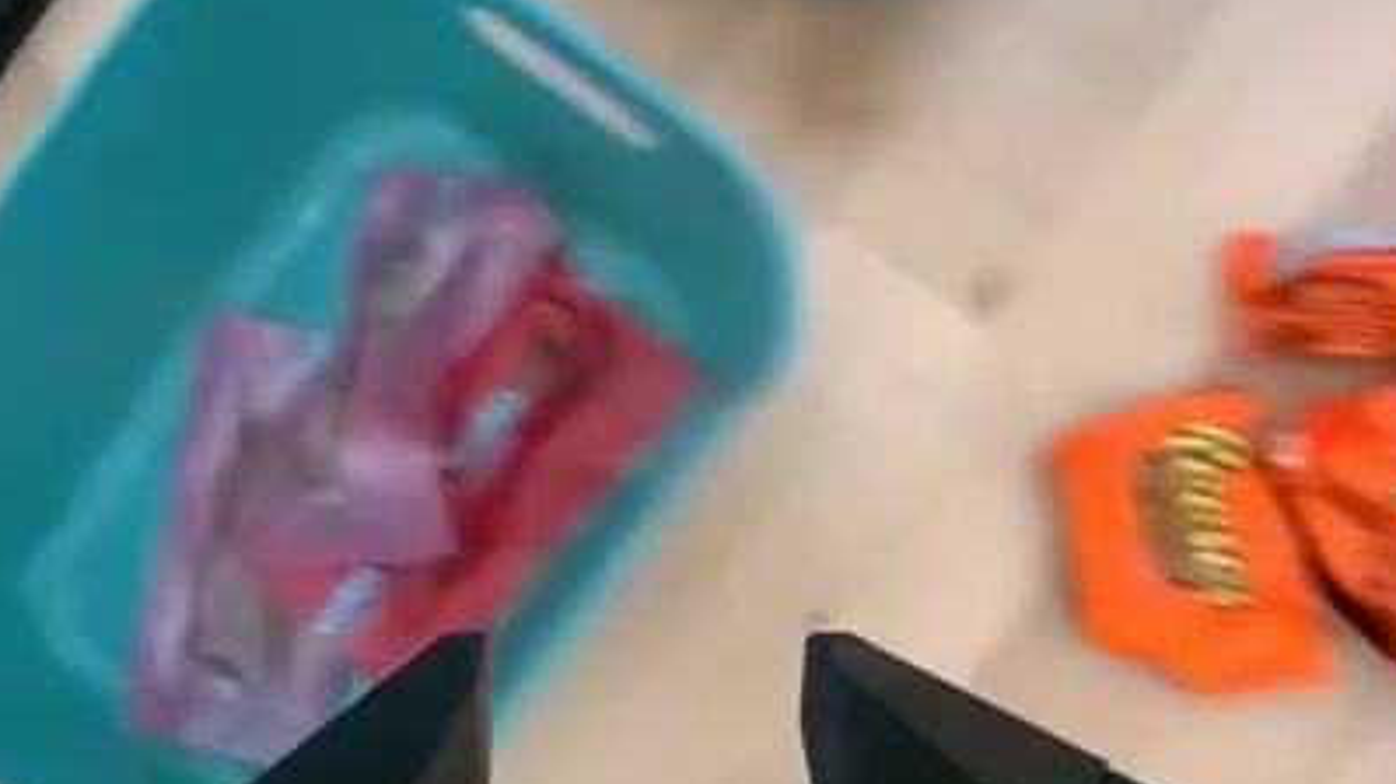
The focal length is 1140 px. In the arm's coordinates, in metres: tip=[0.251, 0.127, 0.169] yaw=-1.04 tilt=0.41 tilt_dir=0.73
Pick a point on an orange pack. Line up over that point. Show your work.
Orange pack: at (1198, 600)
Where the gripper would land: (665, 609)
Offset right in the picture ≈ 0.123 m
Offset up in the picture ≈ 0.002 m
Picture right, in the arm's axes = (cos(yaw), sin(yaw)) = (cos(-1.04), sin(-1.04)) = (0.506, -0.862)
Picture up, in the arm's axes = (-sin(yaw), cos(yaw)) = (0.862, 0.506)
Move = offset right × picture right + offset up × picture up = 0.123 × (0.506, -0.862) + 0.002 × (0.862, 0.506) = (0.064, -0.105) m
Goal = tip + move = (0.251, 0.127) + (0.064, -0.105) = (0.315, 0.022) m
Length of the move = √(0.064² + (-0.105)²) = 0.123 m
Lined up before moving (within 0.02 m)? 0.123 ≥ 0.02, so no
